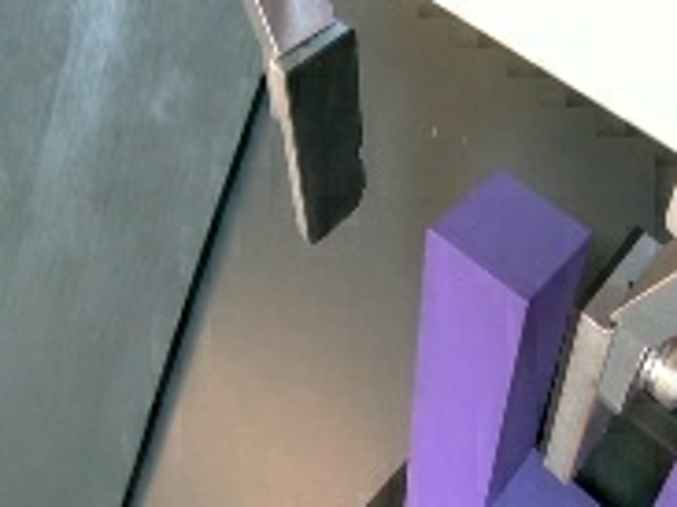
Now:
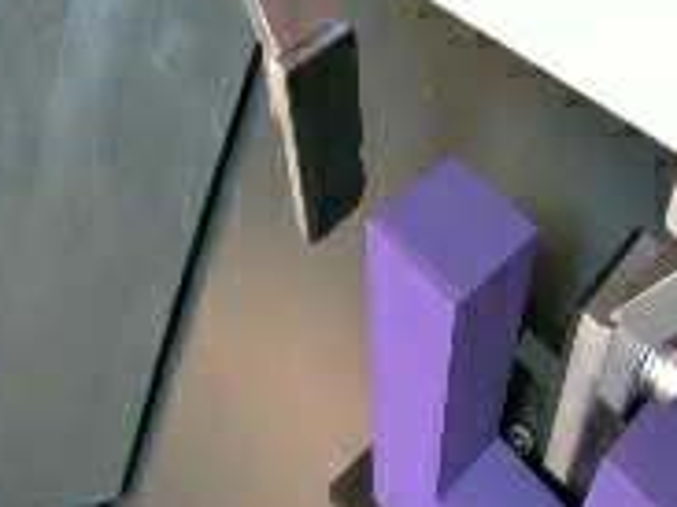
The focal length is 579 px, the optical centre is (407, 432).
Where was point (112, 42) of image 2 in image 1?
[110, 90]
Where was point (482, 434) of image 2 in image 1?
[527, 440]
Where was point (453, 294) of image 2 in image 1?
[524, 290]
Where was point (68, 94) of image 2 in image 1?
[62, 142]
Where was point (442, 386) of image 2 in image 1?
[503, 388]
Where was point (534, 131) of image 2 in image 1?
[545, 160]
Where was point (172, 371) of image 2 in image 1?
[165, 423]
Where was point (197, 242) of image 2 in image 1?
[192, 289]
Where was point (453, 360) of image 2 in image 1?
[517, 360]
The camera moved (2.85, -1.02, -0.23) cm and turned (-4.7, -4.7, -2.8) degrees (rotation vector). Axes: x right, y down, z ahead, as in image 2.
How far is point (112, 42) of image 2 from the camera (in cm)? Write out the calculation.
In image 1: (110, 90)
Lens distortion: small, but non-square pixels can throw off triangulation
Depth ≈ 27.2 cm
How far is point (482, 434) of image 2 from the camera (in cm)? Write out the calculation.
In image 1: (527, 440)
Lens distortion: small
Corrected for the turn = (527, 440) rotated by (4.7, 4.7, 2.8) degrees = (578, 399)
Parallax in x = 578 − 482 = 96 px
Pixels from centre = 578 − 407 = 171 px
Depth = (focal length × move right − pixels from centre × move ahead) / parallax = (579 × 2.85 − 171 × (-0.23)) / 96 = (1650.15 − (-39.33)) / 96 = 1689.48 / 96 = 17.6 cm
